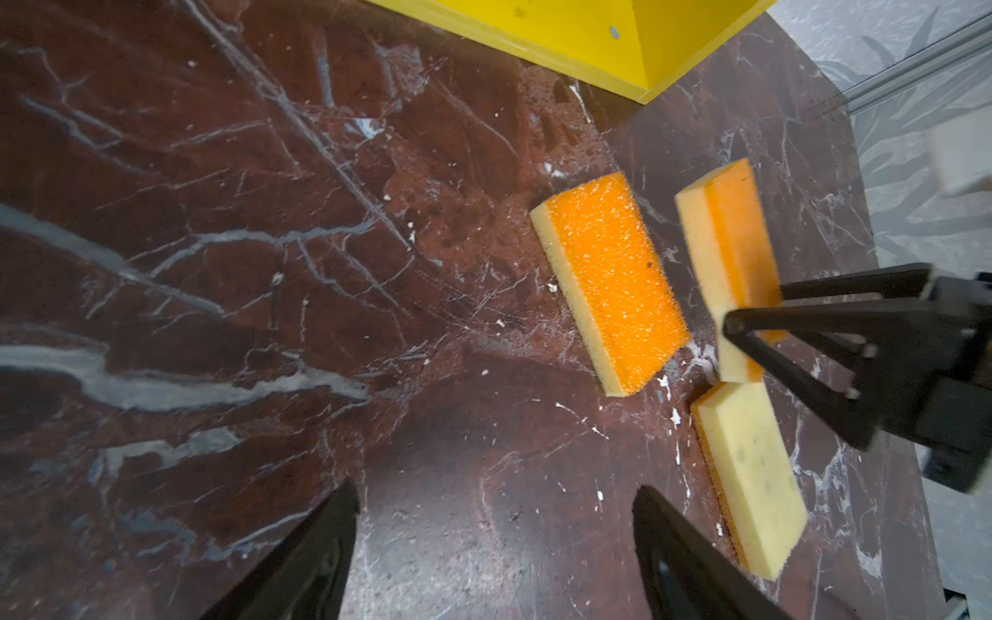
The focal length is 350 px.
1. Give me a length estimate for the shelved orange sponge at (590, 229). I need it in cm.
11.3
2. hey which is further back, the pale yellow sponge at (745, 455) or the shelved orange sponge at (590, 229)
pale yellow sponge
